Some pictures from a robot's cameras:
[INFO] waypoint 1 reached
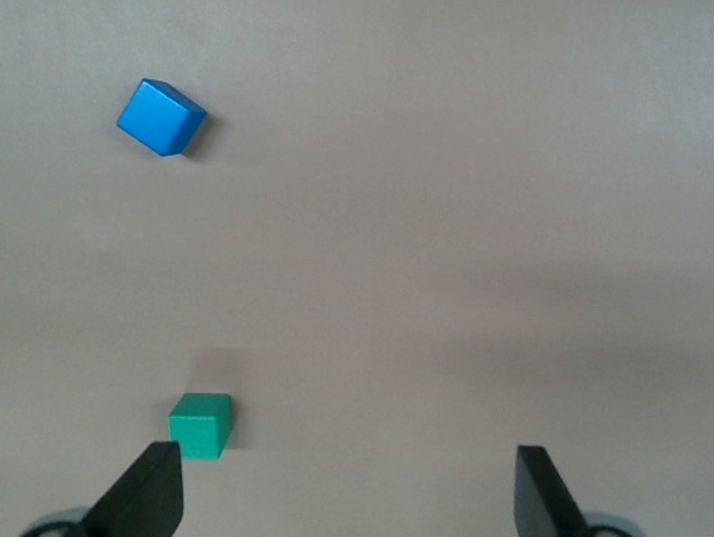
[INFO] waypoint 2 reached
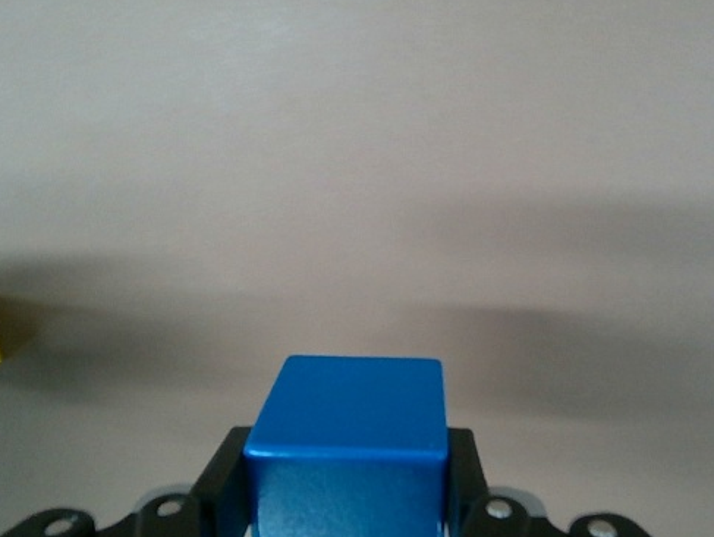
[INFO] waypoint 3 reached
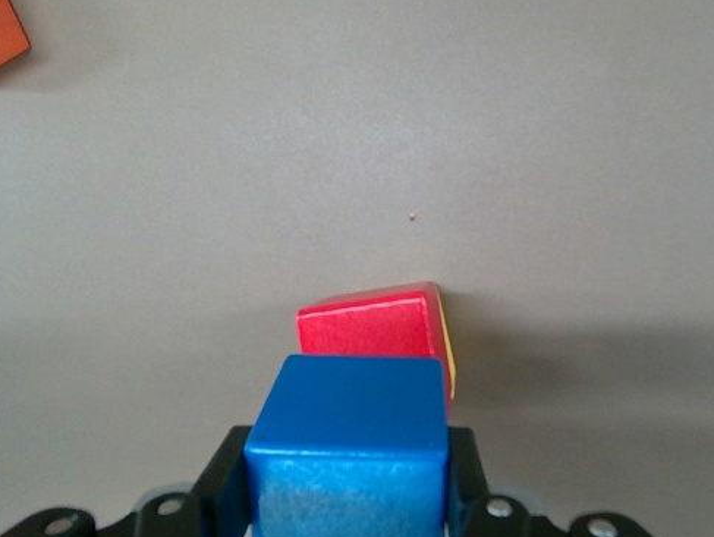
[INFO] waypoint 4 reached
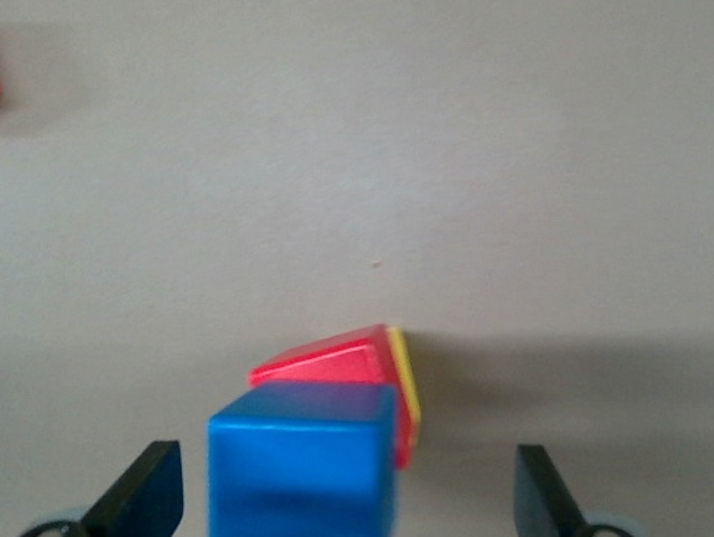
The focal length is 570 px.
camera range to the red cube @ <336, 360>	20.5 cm
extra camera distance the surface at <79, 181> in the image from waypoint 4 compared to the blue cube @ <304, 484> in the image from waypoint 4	18.5 cm
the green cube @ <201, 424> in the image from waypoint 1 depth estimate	58.6 cm
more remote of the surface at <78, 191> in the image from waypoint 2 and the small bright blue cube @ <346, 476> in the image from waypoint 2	The surface at <78, 191> in the image from waypoint 2
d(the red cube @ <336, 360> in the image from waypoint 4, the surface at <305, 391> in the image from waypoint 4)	2.1 cm
